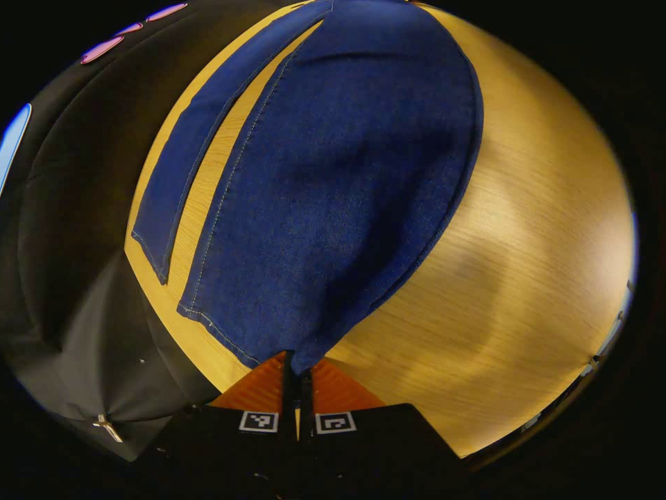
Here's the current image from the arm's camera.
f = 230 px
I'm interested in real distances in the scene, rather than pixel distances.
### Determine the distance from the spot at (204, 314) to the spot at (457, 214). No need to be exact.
Roughly 22 centimeters

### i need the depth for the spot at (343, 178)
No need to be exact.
Roughly 12 centimeters

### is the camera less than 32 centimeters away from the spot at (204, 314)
Yes

